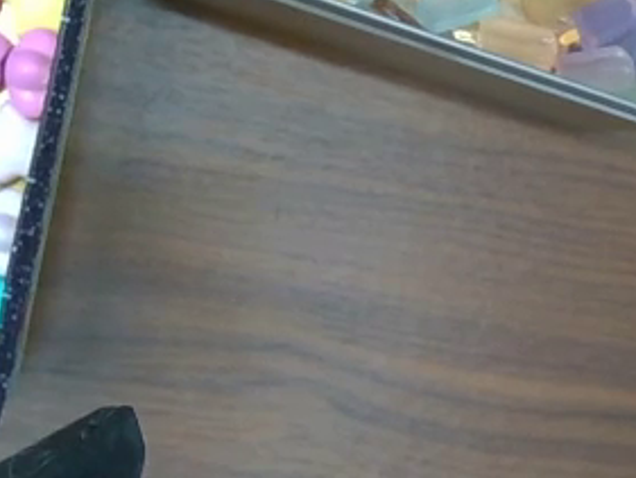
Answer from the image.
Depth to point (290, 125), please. 29.3 cm
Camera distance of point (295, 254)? 29.8 cm
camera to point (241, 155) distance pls 29.1 cm
